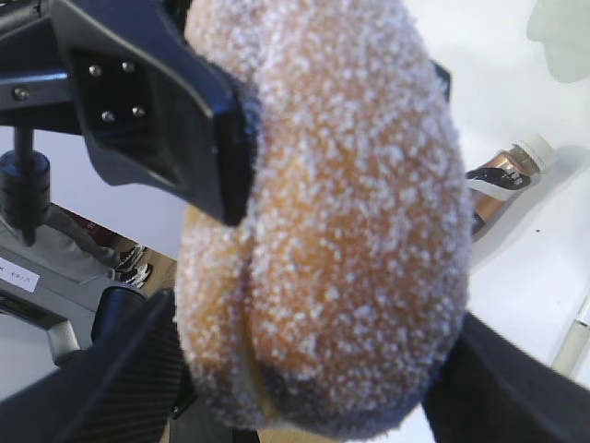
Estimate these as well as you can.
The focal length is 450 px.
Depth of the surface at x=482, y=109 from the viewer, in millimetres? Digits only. 483
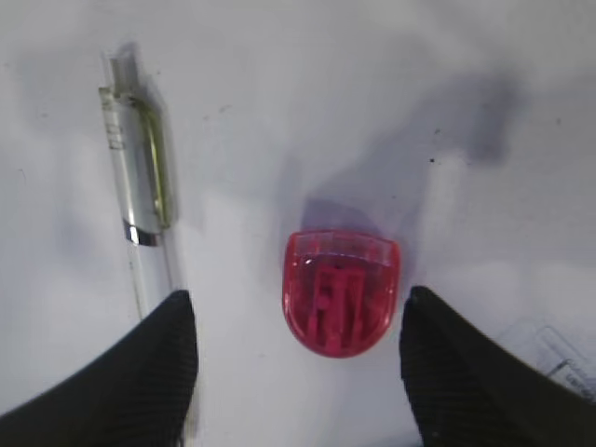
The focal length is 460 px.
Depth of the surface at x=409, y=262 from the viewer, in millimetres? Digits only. 156
